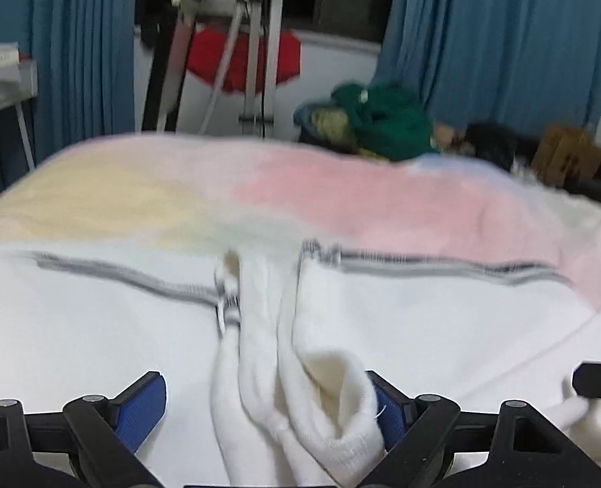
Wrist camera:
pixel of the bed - (x=311, y=191)
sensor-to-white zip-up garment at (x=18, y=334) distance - 7 in
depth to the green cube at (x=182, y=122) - green cube not found
